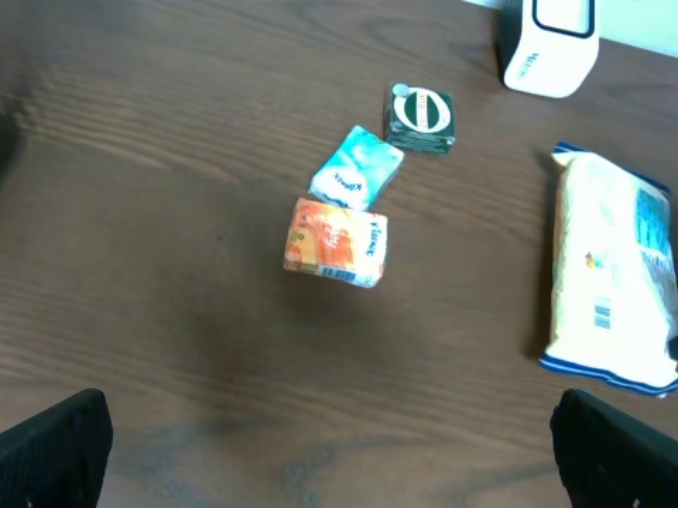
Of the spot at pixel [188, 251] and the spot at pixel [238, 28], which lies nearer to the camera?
The spot at pixel [188, 251].
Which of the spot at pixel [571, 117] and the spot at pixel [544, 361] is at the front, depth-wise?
The spot at pixel [544, 361].
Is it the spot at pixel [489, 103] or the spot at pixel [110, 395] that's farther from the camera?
The spot at pixel [489, 103].
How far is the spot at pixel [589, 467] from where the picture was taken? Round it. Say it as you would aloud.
Eight centimetres.
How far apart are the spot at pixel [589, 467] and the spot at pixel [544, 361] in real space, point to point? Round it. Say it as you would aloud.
Thirty-one centimetres.
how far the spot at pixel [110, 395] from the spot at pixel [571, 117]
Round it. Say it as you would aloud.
Fifty-two centimetres.
